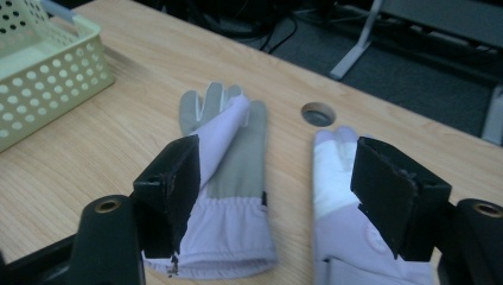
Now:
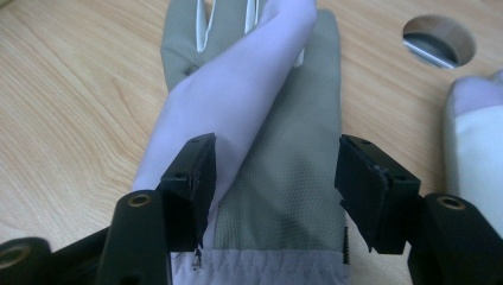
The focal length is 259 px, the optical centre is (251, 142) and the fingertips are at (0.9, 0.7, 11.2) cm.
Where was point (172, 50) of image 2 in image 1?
[185, 120]
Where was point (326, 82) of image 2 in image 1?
[258, 133]
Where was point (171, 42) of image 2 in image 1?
[184, 116]
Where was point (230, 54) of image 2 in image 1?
[213, 120]
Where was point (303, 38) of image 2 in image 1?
[243, 114]
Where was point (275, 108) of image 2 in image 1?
[232, 145]
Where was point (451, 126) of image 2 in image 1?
[313, 150]
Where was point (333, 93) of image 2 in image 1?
[261, 138]
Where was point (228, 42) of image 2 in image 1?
[212, 116]
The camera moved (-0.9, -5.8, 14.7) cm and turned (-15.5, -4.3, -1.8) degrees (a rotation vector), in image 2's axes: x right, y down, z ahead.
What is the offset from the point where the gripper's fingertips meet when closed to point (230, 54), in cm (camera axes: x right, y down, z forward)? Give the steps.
Same point in image 1: (213, 120)
Lens distortion: small
Without the rotation = (213, 120) rotated by (15.5, 4.3, 1.8) degrees = (233, 45)
Shift in y = 45 - 54 = -9 px, too small to triangulate
Depth by eye: about 10.2 cm
Right of the camera = (x - centre x) * depth / focal length = (230 - 251) * 10.2 / 259 = -0.8 cm
Down from the camera = (y - centre y) * depth / focal length = (54 - 142) * 10.2 / 259 = -3.5 cm
Offset = (right, down, depth) - fingertips = (-0.8, -3.5, 10.2) - (0.9, 0.7, 11.2) = (-1.7, -4.2, -1.0) cm
Would closing now pinch that exact spot? no
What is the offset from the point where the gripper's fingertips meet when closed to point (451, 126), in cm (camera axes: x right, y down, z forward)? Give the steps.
Same point in image 1: (313, 150)
Lens distortion: small
Without the rotation = (313, 150) rotated by (15.5, 4.3, 1.8) degrees = (337, 80)
Shift in x = 337 - 451 = -114 px
Pixels from centre = 337 - 251 = 86 px
Depth = (focal length * move right - pixels from centre * move ahead) / shift = (259 * (-0.9) - 86 * 14.7) / (-114) = (-233.1 - 1264.2) / (-114) = -1497.3 / (-114) = 13.1 cm
Right of the camera: about 10.3 cm
Down from the camera: about -0.8 cm
Offset = (right, down, depth) - fingertips = (10.3, -0.8, 13.1) - (0.9, 0.7, 11.2) = (9.4, -1.5, 1.9) cm
Would closing now pinch that exact spot? no
